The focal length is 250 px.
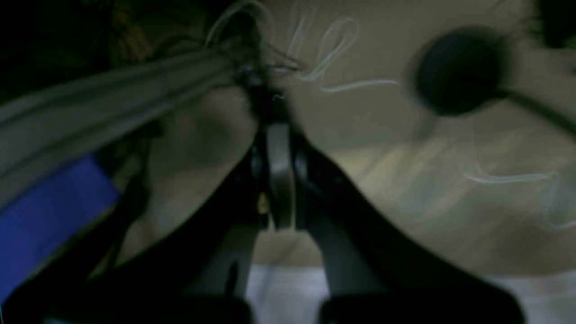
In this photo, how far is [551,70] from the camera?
0.193m

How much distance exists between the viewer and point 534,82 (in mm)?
198
